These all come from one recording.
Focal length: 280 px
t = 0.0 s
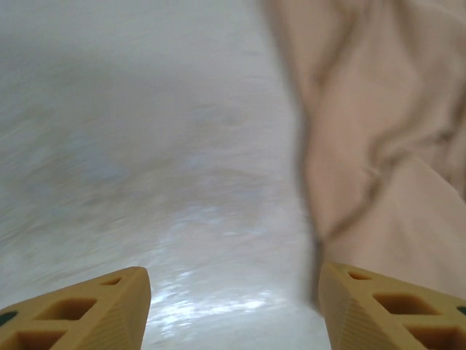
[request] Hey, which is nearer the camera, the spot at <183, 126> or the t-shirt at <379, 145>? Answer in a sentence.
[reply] Of the spot at <183, 126> and the t-shirt at <379, 145>, the camera is closer to the spot at <183, 126>.
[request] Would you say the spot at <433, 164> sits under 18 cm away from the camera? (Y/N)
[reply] N
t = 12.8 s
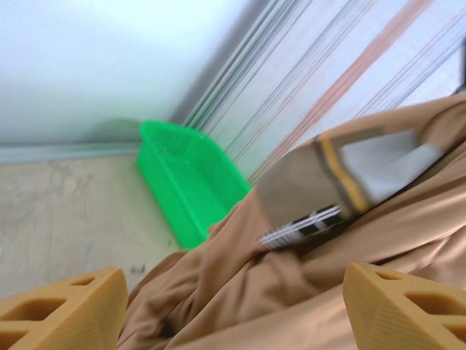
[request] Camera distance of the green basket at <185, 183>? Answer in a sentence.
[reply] Measured from the camera, the green basket at <185, 183> is 76.0 cm away.
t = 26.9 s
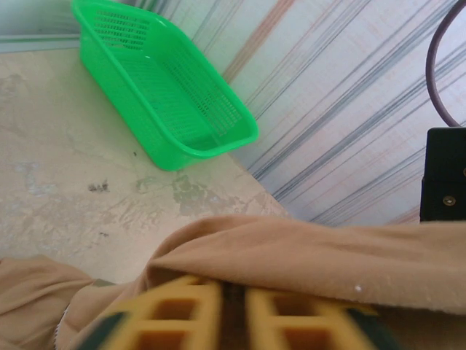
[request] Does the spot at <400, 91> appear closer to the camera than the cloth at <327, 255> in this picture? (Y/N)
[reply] N
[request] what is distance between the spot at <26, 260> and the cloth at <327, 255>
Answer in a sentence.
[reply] In the real scene, the spot at <26, 260> and the cloth at <327, 255> are separated by 33.5 cm, point to point.
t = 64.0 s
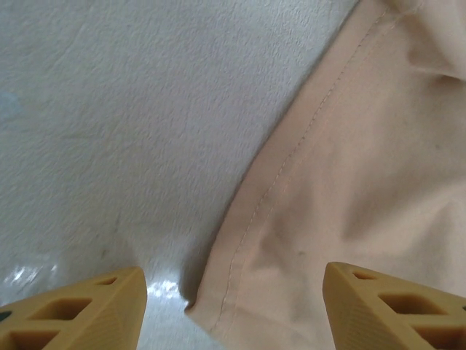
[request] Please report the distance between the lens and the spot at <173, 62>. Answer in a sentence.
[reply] The range from the camera to the spot at <173, 62> is 9.2 cm.
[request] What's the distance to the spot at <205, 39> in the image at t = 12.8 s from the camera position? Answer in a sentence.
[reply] Measured from the camera, the spot at <205, 39> in the image at t = 12.8 s is 72.2 cm away.
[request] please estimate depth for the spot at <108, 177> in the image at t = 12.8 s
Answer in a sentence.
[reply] The spot at <108, 177> in the image at t = 12.8 s lies at roughly 60.0 cm from the camera.
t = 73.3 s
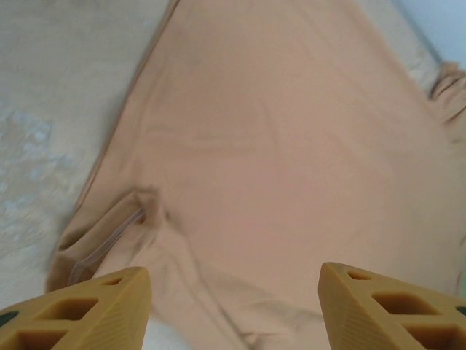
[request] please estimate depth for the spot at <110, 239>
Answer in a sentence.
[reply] The z-distance from the camera to the spot at <110, 239> is 18.7 cm.
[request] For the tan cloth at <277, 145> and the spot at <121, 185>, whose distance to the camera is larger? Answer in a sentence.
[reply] Of the tan cloth at <277, 145> and the spot at <121, 185>, the one with the larger depth is the tan cloth at <277, 145>.
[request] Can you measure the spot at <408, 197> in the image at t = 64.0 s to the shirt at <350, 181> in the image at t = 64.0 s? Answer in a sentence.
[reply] Between the spot at <408, 197> in the image at t = 64.0 s and the shirt at <350, 181> in the image at t = 64.0 s, the distance is 3.1 cm.
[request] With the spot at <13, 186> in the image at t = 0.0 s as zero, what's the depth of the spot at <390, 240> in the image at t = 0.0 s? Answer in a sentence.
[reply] The camera's distance to the spot at <390, 240> in the image at t = 0.0 s is greater than its distance to the spot at <13, 186> in the image at t = 0.0 s by 10.1 cm.
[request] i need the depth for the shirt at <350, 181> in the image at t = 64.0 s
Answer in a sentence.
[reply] The shirt at <350, 181> in the image at t = 64.0 s appears at a camera distance of 12.2 cm.
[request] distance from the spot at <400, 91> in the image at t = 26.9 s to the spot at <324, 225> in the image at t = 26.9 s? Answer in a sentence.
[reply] Measured in 3D, the distance from the spot at <400, 91> in the image at t = 26.9 s to the spot at <324, 225> in the image at t = 26.9 s is 35.8 cm.
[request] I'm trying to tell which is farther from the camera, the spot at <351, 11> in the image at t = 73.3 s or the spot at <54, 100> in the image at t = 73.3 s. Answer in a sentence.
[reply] Given the spot at <351, 11> in the image at t = 73.3 s and the spot at <54, 100> in the image at t = 73.3 s, the farther one from the lens is the spot at <351, 11> in the image at t = 73.3 s.
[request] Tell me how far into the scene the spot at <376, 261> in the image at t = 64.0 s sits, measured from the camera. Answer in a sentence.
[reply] The camera's distance to the spot at <376, 261> in the image at t = 64.0 s comes out to 13.3 cm.
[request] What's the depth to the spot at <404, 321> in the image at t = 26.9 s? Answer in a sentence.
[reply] The estimated depth of the spot at <404, 321> in the image at t = 26.9 s from the camera is 6.6 cm.
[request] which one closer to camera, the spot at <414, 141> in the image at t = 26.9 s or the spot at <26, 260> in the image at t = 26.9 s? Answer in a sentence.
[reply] The nearer to the camera, of the spot at <414, 141> in the image at t = 26.9 s and the spot at <26, 260> in the image at t = 26.9 s, is the spot at <26, 260> in the image at t = 26.9 s.
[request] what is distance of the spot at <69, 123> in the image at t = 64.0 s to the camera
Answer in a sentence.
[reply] The picture puts the spot at <69, 123> in the image at t = 64.0 s at a depth of 8.6 cm.
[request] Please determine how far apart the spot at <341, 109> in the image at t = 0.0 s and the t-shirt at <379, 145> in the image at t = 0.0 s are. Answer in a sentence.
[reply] The real-world distance between the spot at <341, 109> in the image at t = 0.0 s and the t-shirt at <379, 145> in the image at t = 0.0 s is approximately 4.9 cm.
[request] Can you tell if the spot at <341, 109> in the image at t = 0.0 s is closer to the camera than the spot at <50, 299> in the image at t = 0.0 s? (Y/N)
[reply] N
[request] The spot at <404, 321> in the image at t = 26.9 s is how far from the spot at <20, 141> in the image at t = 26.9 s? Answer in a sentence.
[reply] In the real scene, the spot at <20, 141> in the image at t = 26.9 s and the spot at <404, 321> in the image at t = 26.9 s are separated by 45.8 cm, point to point.
